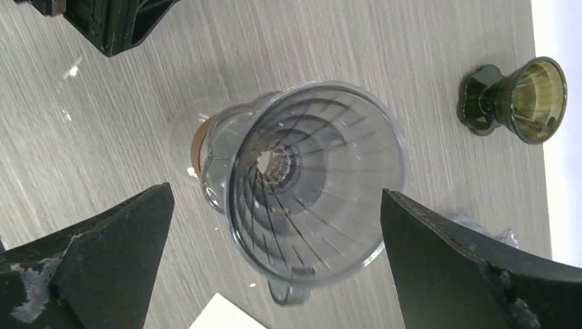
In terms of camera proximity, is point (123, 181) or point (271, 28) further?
point (271, 28)

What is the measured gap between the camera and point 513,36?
53.8 centimetres

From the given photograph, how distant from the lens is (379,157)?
0.214 metres

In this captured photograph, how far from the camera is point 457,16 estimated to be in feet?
1.596

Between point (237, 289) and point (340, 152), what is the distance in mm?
252

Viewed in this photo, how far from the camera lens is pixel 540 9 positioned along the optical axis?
547mm

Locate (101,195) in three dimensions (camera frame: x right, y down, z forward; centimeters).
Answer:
(-17.3, 2.8, 33.7)

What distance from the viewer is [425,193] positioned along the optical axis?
0.512m

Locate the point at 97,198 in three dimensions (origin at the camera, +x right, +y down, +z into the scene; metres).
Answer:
(-0.176, 0.031, 0.336)

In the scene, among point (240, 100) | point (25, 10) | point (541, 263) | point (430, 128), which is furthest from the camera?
point (430, 128)

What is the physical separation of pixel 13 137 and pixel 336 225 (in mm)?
274

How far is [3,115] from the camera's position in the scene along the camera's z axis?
29.5 centimetres

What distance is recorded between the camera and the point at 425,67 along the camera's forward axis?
0.476 metres

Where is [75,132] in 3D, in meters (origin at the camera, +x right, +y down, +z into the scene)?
(-0.188, -0.028, 0.319)

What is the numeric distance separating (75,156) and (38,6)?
0.201 meters

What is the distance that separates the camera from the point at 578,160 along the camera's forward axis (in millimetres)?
591

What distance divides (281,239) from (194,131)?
0.187 metres

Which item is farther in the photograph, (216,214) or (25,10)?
(216,214)

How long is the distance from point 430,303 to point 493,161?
1.743ft

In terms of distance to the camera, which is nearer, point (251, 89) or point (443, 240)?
point (443, 240)

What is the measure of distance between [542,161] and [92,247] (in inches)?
27.32

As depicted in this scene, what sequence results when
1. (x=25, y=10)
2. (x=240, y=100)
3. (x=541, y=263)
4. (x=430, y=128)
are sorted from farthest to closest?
(x=430, y=128) > (x=240, y=100) > (x=25, y=10) > (x=541, y=263)

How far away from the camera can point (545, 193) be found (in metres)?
0.630
